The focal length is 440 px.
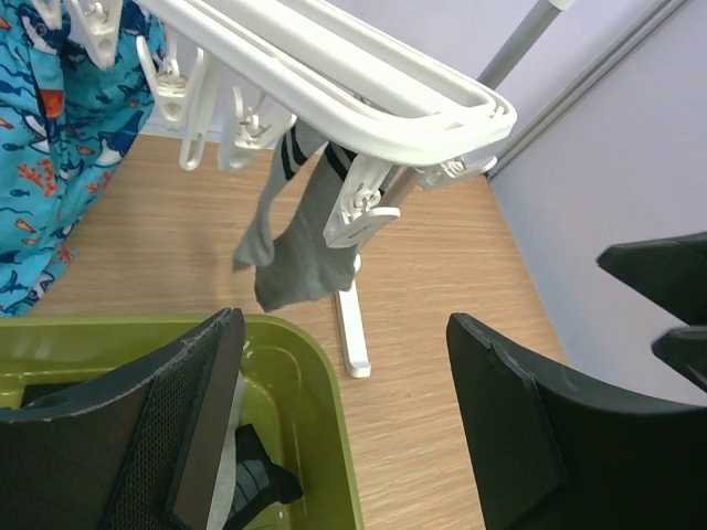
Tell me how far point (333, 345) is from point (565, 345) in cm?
52.6

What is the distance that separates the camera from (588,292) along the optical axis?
85.6cm

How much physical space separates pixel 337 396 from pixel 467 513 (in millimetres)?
334

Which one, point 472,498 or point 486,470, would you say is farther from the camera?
point 472,498

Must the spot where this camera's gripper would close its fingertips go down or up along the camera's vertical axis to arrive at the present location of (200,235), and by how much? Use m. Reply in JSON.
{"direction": "up", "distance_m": 0.063}

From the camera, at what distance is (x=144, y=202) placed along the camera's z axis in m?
0.605

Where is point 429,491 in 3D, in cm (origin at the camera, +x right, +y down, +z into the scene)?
(10.1, 30.6, 58.7)

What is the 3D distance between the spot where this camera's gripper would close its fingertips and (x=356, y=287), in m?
0.549

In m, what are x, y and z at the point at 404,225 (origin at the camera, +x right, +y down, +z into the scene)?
(0.095, -0.078, 0.819)

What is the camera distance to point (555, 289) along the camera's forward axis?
3.013ft

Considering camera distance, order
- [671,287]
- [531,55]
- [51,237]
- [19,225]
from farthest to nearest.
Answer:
[531,55] > [51,237] > [19,225] > [671,287]

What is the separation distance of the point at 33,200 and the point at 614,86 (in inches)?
36.55

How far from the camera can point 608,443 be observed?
0.188 feet

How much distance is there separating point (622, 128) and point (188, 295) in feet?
2.641

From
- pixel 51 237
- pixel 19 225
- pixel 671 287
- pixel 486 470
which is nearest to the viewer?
pixel 486 470

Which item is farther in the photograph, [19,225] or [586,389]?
[19,225]

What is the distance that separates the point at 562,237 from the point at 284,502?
756mm

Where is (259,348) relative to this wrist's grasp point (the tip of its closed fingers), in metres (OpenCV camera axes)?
(-0.098, 0.068, 0.310)

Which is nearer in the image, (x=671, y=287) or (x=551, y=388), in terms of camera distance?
(x=551, y=388)

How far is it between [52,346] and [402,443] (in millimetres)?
439

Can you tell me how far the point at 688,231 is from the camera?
2.313 ft

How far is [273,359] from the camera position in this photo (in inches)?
18.65

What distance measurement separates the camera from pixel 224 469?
0.421 m

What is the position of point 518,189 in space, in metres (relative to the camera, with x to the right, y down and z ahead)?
(0.380, -0.181, 1.001)

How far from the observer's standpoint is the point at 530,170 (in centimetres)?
97.1

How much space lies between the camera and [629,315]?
788 mm

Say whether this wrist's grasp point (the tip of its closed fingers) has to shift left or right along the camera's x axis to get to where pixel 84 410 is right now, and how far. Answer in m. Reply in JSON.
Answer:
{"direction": "left", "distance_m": 0.038}
